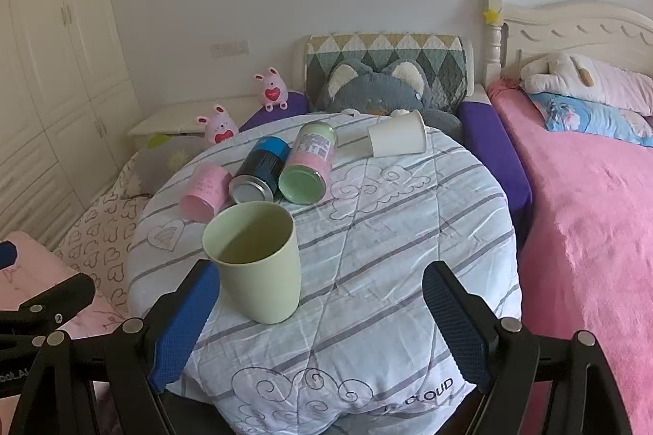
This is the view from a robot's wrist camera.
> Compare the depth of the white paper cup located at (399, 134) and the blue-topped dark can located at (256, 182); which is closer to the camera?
The blue-topped dark can is nearer the lens.
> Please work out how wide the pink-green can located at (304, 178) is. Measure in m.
About 0.059 m, judging by the image.
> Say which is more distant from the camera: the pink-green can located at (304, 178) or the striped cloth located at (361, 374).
That would be the pink-green can.
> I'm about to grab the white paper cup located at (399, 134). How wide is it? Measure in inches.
About 2.4 in, judging by the image.
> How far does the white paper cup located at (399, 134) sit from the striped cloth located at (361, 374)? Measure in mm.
approx 346 mm
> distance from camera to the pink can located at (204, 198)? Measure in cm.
37.9 cm or so.
